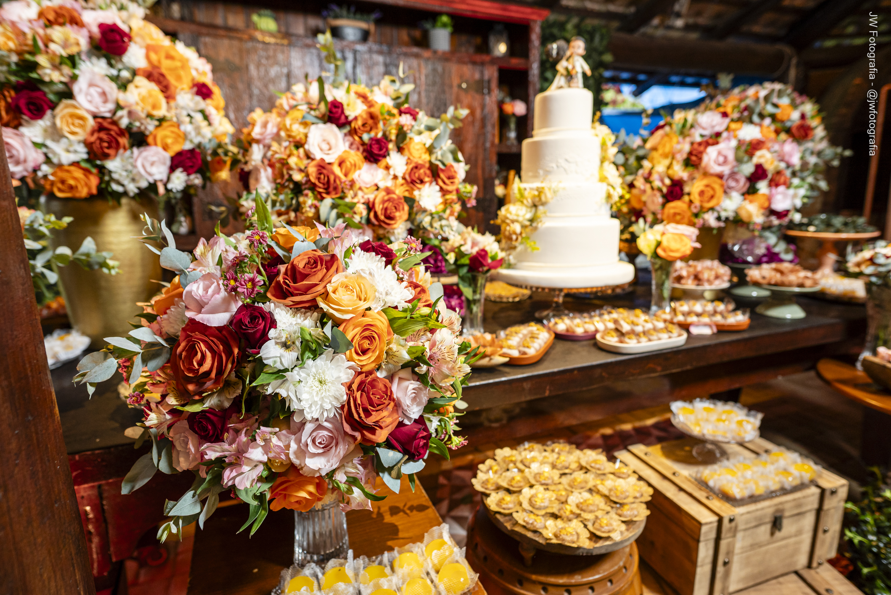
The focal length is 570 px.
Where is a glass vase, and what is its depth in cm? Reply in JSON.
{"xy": [320, 534], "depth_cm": 81.9}
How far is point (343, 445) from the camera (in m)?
0.67
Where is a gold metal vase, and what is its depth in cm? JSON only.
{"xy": [98, 287], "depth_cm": 112.1}
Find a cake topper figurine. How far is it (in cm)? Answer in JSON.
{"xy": [570, 65], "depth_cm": 142.8}
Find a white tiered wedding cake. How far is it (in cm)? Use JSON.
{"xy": [573, 201], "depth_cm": 139.1}
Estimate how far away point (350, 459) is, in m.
0.69
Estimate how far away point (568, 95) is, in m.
1.41
